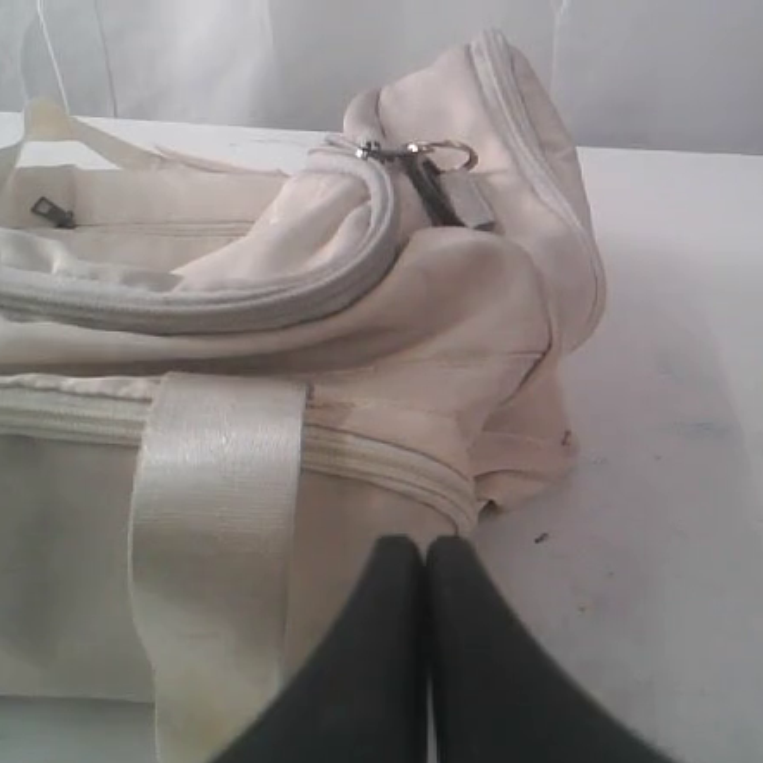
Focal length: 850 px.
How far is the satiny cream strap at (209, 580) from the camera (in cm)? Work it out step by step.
True span ≈ 3.7 cm
Opposite edges: (130, 573), (285, 587)
Apparent span = √((285 - 130)² + (587 - 573)²) = 156 px
Distance from the camera = focal length × true span / apparent span = 850 × 3.7 / 156 = 20.2 cm
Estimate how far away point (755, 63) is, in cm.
70.4
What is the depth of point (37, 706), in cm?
28.5
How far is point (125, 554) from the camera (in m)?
0.236
